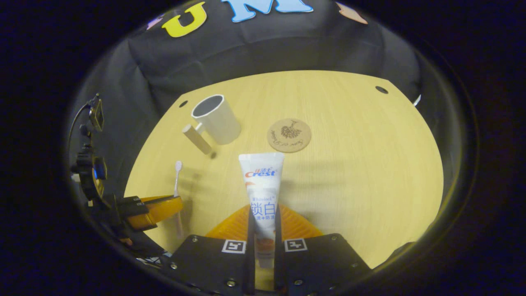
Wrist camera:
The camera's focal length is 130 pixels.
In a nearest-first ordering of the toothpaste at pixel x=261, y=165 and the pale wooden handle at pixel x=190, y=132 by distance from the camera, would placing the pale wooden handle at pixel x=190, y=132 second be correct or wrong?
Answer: correct
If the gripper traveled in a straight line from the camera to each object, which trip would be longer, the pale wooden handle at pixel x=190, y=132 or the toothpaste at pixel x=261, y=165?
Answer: the pale wooden handle
